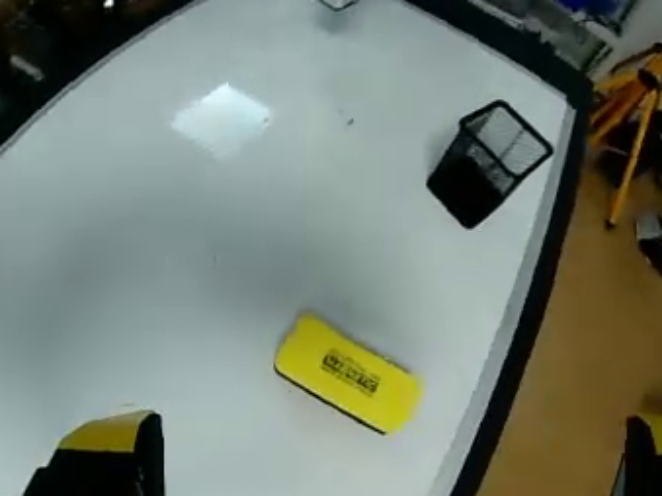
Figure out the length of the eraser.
I make the eraser about 11.4 centimeters.

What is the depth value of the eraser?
I'd estimate 29.7 centimeters.

